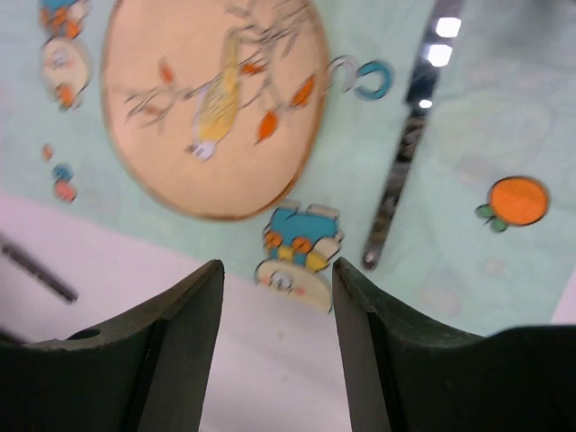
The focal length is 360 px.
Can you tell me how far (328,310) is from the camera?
302 mm

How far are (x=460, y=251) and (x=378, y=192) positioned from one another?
7.2 centimetres

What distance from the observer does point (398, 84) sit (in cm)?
24.1

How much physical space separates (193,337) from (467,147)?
0.704ft

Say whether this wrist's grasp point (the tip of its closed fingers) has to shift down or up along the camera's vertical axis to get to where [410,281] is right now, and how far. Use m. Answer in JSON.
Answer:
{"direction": "down", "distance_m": 0.028}

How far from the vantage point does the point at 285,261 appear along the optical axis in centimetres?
30.5

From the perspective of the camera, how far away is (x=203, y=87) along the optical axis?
285 millimetres

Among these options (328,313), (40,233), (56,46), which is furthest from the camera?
(40,233)

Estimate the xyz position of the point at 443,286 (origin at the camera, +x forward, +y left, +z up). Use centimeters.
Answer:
(26.3, -11.4, -5.0)

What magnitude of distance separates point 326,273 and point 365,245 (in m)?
0.04

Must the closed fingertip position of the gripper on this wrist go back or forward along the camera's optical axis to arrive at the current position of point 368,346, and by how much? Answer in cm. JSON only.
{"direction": "back", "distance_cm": 7.2}

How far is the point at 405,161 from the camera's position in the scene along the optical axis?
0.25 metres

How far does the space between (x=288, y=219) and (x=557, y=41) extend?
209mm

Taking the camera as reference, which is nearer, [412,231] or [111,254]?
[412,231]

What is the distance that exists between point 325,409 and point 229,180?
0.744ft

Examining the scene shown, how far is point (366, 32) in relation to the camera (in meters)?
0.24

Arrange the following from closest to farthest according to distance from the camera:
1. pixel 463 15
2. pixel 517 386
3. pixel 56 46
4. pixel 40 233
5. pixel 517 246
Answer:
pixel 517 386, pixel 463 15, pixel 517 246, pixel 56 46, pixel 40 233

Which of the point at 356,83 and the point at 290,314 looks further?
the point at 290,314

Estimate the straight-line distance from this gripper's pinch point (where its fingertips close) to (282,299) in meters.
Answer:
0.17

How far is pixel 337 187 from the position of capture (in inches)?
10.75

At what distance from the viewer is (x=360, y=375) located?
0.285ft

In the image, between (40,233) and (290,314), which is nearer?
(290,314)

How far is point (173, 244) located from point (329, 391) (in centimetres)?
20.1

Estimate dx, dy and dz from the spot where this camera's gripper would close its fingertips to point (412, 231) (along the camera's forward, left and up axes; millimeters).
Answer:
(112, -96, 10)

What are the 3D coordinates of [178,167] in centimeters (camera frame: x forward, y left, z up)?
(30.9, 9.7, 4.4)

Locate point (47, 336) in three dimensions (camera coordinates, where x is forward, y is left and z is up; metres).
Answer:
(0.458, 0.316, -0.153)

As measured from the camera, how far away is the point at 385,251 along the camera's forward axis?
0.27 meters
